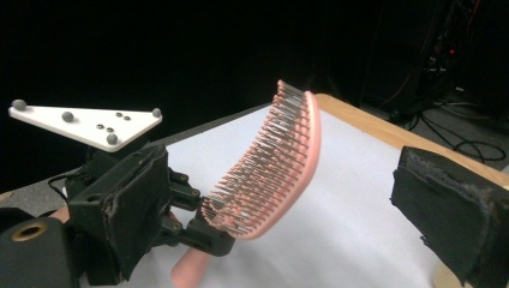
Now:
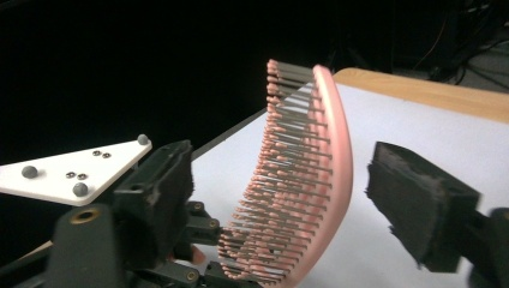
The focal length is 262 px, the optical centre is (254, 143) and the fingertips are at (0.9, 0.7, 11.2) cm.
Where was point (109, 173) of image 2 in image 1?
[130, 133]
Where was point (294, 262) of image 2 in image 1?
[257, 225]
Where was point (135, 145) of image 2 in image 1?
[149, 116]
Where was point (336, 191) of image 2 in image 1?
[299, 182]
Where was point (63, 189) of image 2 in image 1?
[96, 135]
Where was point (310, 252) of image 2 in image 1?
[269, 219]
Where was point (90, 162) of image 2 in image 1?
[114, 120]
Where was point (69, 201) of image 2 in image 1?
[101, 145]
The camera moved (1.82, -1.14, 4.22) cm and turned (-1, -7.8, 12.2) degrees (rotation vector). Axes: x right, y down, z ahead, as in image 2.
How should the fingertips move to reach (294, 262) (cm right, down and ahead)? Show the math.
In image 1: (257, 225)
Lens distortion: small
Without the rotation = (257, 225) rotated by (1, 7.8, -12.2) degrees = (310, 215)
Shift in y = 215 - 262 = -47 px
Pixels from centre = 215 - 143 = 72 px
Depth = (focal length · move down - pixels from centre · move ahead) / shift = (262 · (-1.14) - 72 · 4.22) / (-47) = (-298.68 - 303.84) / (-47) = -602.52 / (-47) = 12.8 cm
Right of the camera = (x - centre x) · depth / focal length = (294 - 254) · 12.8 / 262 = 2.0 cm
Down from the camera = (y - centre y) · depth / focal length = (262 - 143) · 12.8 / 262 = 5.8 cm
From the fingertips = (right, down, depth) - fingertips = (2.0, 5.8, 12.8) - (0.9, 0.7, 11.2) = (1.1, 5.1, 1.6) cm
Between the fingers? no
